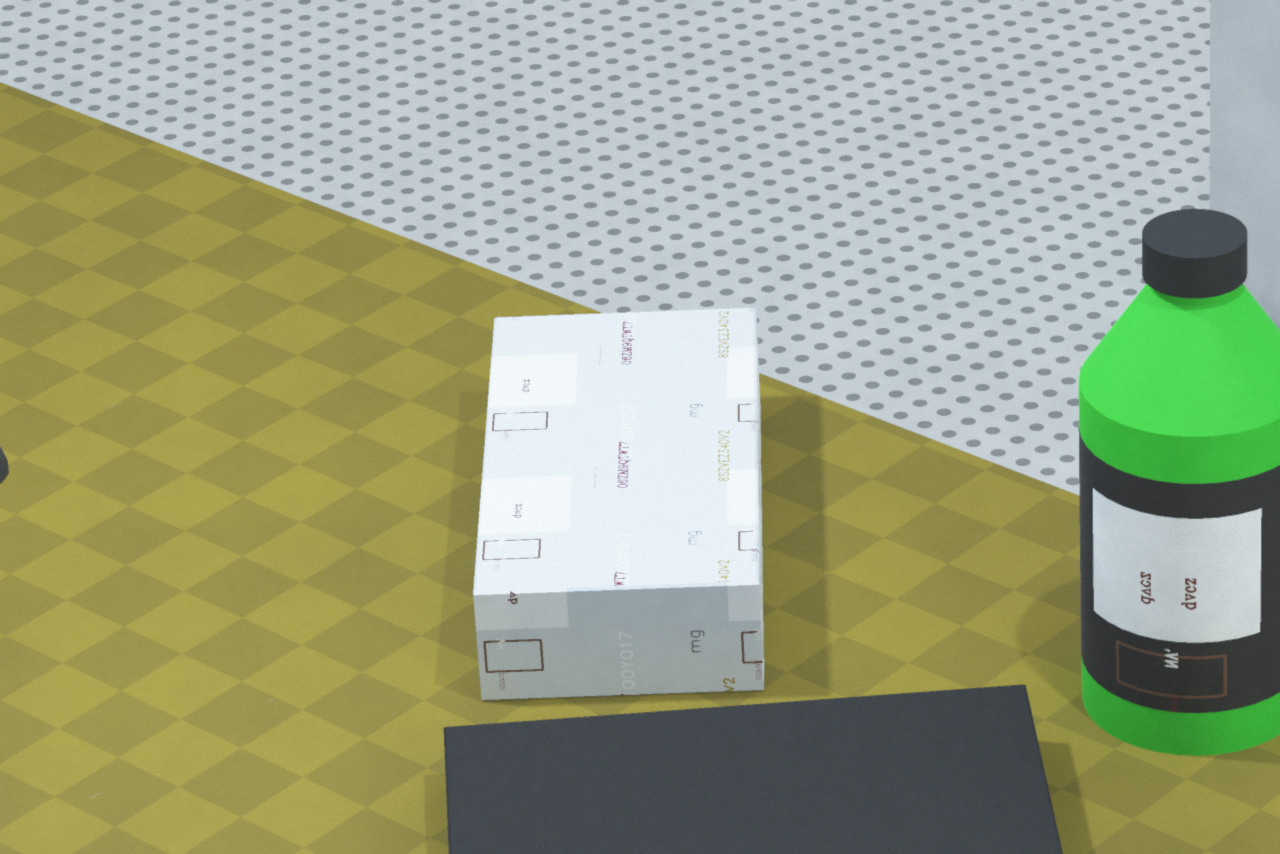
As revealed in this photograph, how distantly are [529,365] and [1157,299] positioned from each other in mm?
265

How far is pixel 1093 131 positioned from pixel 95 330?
1.98 m

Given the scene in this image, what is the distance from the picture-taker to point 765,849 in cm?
147.2

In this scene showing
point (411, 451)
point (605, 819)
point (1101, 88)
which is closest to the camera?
point (605, 819)

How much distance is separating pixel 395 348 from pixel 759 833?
349 millimetres

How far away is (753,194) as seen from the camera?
3649 millimetres

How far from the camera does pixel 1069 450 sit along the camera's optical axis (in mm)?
3323

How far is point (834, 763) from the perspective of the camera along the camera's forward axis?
1508 mm

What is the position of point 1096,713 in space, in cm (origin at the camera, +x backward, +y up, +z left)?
(-155.3, -8.5, -13.6)

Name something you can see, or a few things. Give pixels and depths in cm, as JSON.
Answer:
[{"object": "bottle", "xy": [1183, 501], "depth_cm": 149.5}]

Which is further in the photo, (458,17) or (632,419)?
(458,17)

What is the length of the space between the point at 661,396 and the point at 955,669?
0.468ft

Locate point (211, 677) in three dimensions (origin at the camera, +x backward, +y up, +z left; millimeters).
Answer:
(-1602, -77, 131)

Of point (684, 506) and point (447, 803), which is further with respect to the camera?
point (684, 506)

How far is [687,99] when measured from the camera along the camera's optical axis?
3.78 meters

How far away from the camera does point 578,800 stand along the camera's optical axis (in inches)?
58.98

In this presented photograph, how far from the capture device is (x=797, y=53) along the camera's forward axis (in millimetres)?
3839

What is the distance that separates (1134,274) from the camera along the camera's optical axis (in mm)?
3520
